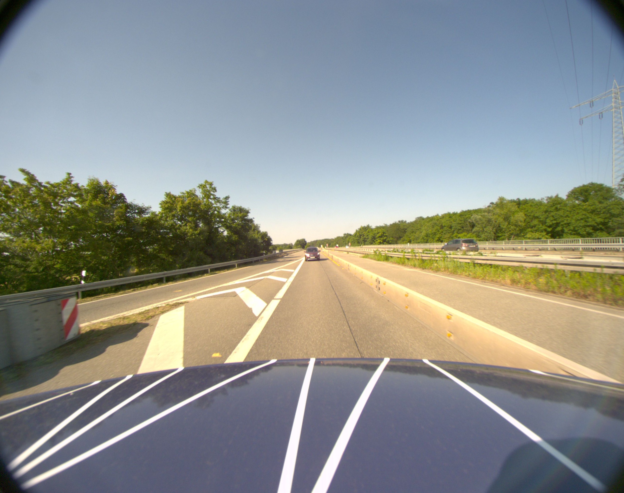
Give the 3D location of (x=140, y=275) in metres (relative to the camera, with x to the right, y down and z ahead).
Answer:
(-10.97, 1.72, 13.93)

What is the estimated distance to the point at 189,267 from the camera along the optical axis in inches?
711

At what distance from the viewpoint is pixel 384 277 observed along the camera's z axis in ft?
37.7

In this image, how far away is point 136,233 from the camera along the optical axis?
15721mm

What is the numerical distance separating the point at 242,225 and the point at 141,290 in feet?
60.3

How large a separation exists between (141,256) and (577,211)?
72627 mm

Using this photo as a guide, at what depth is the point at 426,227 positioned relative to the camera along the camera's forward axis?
247 ft

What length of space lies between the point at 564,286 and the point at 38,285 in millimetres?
19918

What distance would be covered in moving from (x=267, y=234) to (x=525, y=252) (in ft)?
128

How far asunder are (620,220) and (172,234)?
228 feet

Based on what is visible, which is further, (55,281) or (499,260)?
(55,281)

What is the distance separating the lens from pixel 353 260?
81.0 feet

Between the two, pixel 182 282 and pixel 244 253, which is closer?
pixel 182 282

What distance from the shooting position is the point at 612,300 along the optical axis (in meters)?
4.84

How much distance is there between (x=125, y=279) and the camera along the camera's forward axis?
13.7 metres

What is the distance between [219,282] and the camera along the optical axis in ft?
40.4

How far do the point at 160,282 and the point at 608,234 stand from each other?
72508 mm

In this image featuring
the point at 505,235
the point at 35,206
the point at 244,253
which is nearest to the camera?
the point at 35,206

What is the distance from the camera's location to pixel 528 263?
26.6 feet

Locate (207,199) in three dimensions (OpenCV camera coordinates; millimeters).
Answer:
(-10536, -4914, 21742)

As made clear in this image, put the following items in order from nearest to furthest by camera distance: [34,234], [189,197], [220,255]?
[34,234] < [189,197] < [220,255]

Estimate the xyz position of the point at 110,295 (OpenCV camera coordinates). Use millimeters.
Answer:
(-11610, 2639, 12529)
